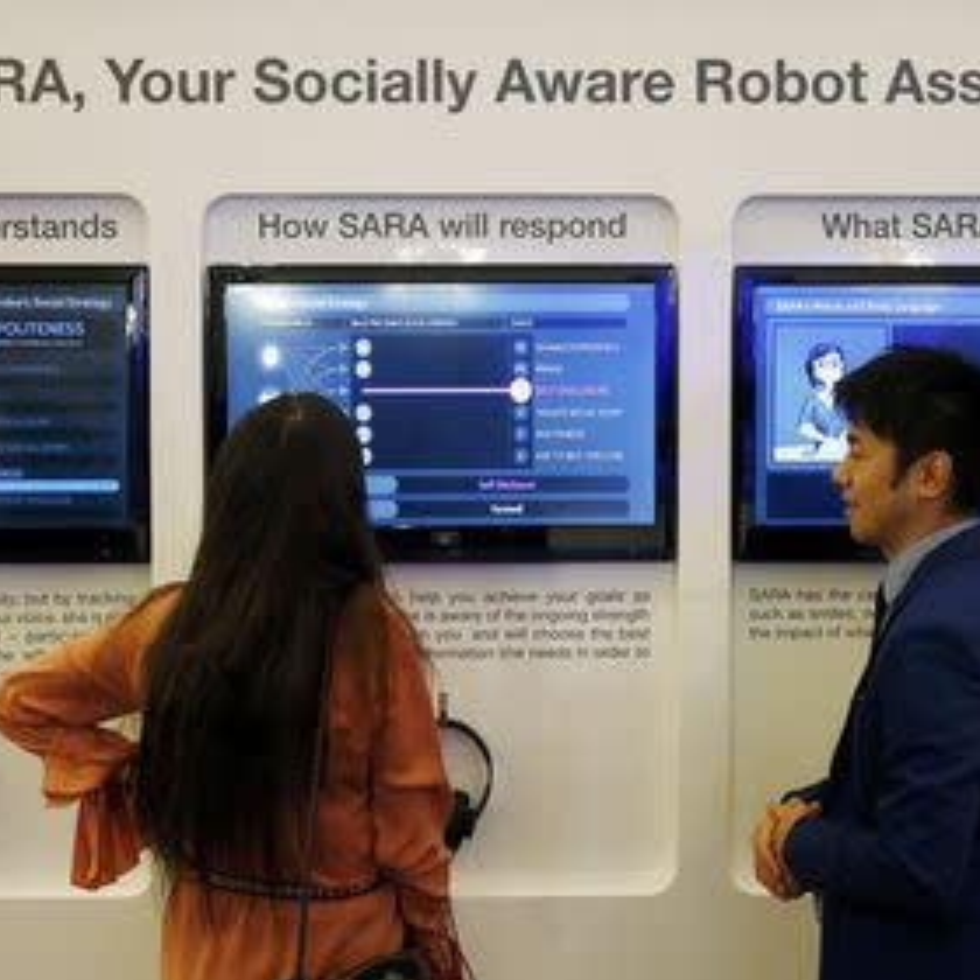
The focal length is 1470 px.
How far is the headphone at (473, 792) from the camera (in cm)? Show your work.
Edges: (445, 692), (454, 853)
True size parallel to the image plane ≈ 28.8 cm
Size in pixels = sqrt((454 - 445)^2 + (853 - 692)^2) = 161 px
Depth = focal length * true size / size in pixels = 1470 * 28.8 / 161 = 263.0 cm
